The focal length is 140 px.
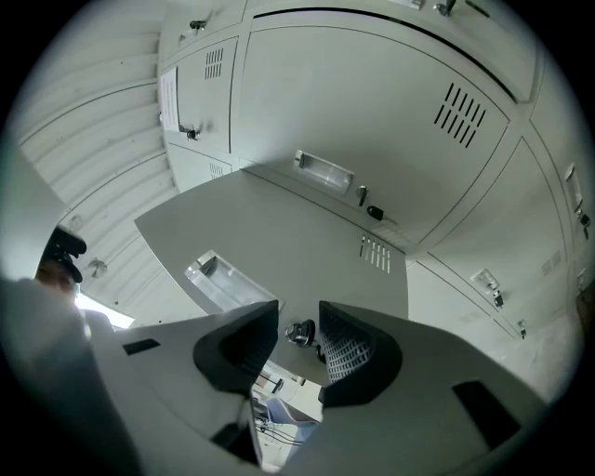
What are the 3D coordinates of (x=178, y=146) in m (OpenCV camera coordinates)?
(-0.444, -0.329, 0.379)

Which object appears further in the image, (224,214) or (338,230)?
(338,230)

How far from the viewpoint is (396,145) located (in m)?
0.147

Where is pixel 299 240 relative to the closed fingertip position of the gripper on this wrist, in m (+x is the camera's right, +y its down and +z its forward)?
(0.010, -0.045, 0.094)

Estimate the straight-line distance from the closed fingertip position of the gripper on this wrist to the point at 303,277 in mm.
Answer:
45

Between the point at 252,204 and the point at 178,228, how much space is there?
11.8 cm

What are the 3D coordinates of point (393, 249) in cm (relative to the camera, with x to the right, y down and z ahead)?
(18.6, 2.8, 24.2)

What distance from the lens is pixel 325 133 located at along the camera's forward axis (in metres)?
0.184

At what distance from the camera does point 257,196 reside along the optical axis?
246mm

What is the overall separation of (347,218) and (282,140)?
186 millimetres

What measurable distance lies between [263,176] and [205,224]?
18.0 cm

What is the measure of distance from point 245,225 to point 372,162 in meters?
0.204

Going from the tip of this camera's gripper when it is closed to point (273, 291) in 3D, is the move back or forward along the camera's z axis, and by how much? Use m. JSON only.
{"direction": "forward", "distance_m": 0.033}

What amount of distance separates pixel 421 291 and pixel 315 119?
42.2cm

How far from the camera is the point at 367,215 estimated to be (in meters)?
0.237

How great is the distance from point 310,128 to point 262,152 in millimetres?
113

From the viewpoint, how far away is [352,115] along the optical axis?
0.150 metres

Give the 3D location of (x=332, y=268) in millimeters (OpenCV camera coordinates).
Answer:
(41, 39, 161)

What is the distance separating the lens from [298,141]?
0.694ft

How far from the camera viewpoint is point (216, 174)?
376 millimetres

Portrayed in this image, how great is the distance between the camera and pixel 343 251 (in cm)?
20.9

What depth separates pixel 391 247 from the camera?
0.244m

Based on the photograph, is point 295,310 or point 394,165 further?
point 394,165

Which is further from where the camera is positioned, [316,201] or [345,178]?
[316,201]

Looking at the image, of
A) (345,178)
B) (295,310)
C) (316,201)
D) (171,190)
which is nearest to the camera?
(295,310)

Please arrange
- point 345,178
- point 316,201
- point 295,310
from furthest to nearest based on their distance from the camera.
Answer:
point 316,201
point 345,178
point 295,310

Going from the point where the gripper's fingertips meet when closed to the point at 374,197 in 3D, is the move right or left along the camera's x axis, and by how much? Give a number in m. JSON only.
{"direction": "right", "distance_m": 0.132}
